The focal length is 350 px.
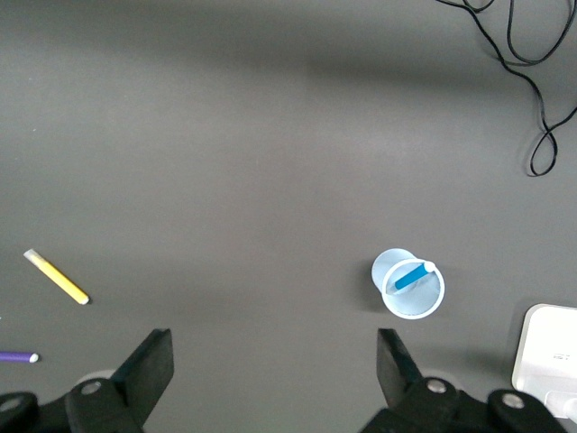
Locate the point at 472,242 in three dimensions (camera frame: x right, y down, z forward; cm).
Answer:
(30.9, 4.1, 58.9)

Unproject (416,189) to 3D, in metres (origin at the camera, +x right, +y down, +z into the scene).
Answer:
(0.209, -0.047, 0.581)

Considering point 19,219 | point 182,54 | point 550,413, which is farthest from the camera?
point 19,219

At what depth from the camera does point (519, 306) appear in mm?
601

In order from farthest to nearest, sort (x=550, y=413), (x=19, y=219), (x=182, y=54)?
(x=19, y=219)
(x=182, y=54)
(x=550, y=413)

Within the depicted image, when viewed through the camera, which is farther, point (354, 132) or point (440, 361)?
point (440, 361)

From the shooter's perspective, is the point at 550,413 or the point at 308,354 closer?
the point at 550,413

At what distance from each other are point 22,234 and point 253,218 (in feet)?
1.331

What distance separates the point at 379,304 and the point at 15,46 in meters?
0.742

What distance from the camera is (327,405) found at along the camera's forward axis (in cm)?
62.9

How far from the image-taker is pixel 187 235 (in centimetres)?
59.8

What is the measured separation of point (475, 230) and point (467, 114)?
0.635 feet

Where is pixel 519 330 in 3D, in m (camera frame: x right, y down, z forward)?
(0.401, 0.198, 0.606)

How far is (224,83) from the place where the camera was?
56.7 cm

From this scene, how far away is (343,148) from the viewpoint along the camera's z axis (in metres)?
0.575

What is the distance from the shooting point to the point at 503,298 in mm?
600

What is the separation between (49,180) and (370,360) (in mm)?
640

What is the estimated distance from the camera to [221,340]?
2.030ft

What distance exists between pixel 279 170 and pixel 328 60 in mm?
192

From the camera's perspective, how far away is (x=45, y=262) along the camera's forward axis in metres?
0.601

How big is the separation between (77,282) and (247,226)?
32.0cm

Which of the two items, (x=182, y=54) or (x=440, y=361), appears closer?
(x=182, y=54)

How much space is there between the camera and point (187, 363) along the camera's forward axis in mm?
625
